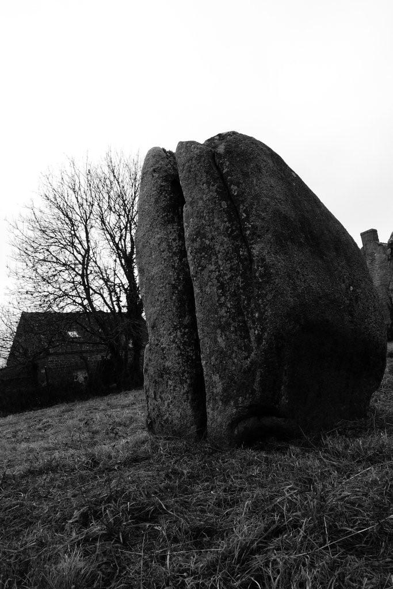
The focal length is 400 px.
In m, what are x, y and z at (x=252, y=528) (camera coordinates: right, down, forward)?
(0.31, 1.28, 2.20)

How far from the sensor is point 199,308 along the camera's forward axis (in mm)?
4180

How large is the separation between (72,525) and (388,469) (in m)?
2.10

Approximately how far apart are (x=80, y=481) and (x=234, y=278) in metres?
2.30

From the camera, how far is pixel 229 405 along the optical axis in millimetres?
3898

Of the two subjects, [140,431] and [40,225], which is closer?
[140,431]

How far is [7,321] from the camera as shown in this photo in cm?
1698

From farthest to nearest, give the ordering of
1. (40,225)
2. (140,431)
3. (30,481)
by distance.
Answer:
(40,225), (140,431), (30,481)

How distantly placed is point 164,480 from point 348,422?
210 cm

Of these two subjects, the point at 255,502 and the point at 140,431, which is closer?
the point at 255,502

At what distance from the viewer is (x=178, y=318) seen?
4.49m

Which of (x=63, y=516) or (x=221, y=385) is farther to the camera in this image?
(x=221, y=385)

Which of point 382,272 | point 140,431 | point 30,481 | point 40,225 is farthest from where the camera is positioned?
point 382,272

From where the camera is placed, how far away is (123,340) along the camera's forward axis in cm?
1841

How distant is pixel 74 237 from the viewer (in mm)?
18000

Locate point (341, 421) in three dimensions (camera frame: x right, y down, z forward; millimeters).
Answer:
(1513, 1324, 4191)

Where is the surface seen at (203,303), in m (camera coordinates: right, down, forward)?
(0.08, 0.10, 4.14)

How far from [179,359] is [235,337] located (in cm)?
81

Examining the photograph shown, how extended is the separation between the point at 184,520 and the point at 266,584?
0.76 meters

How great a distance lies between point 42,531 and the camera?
2502 mm

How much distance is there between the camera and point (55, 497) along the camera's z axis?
3.09m

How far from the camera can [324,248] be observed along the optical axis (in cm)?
453

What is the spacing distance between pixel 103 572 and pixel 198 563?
488 mm
